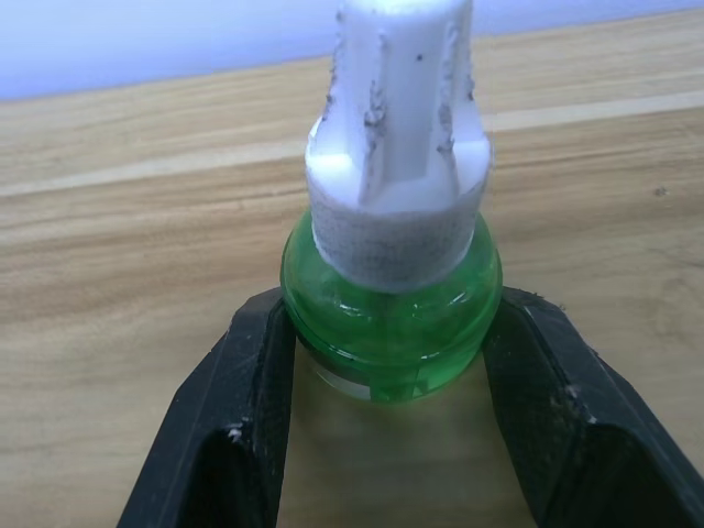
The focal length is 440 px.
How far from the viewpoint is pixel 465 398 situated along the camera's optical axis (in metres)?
0.092

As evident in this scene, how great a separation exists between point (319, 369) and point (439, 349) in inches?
1.21

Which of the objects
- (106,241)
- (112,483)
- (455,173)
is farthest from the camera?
(106,241)

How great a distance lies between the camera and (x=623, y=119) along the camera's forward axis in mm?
142

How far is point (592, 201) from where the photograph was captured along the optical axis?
4.86 inches

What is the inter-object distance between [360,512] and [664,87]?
16.6 cm

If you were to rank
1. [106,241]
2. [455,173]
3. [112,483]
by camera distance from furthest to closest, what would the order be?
[106,241] > [112,483] > [455,173]

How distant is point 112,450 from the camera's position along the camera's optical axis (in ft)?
0.317

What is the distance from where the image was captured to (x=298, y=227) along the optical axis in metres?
0.078

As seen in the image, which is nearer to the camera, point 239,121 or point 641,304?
point 641,304

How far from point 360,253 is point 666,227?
0.327 feet

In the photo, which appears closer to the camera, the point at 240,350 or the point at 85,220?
the point at 240,350

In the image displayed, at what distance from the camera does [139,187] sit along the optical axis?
14.3 cm

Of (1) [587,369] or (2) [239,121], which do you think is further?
(2) [239,121]

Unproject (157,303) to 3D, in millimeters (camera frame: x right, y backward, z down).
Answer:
(-53, -117, 11)

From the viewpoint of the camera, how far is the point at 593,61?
6.36 inches

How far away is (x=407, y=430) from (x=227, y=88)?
0.472 ft

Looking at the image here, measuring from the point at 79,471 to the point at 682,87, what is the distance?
21.0 centimetres

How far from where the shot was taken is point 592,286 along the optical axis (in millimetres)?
108

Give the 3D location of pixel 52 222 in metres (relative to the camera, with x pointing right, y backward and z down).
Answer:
(-0.096, -0.137, -0.013)

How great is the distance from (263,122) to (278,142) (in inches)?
0.52

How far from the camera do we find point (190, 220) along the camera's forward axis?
0.436ft

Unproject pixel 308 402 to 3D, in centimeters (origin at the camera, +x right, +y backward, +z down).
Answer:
(-1.0, -9.5, 3.1)
